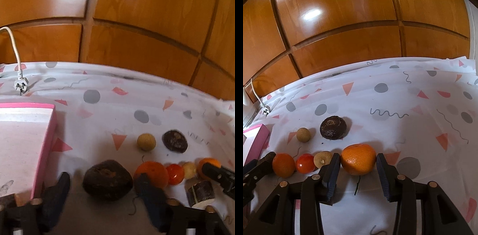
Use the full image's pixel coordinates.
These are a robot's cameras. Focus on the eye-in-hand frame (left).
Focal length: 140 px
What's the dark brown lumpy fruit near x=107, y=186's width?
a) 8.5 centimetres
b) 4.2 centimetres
b)
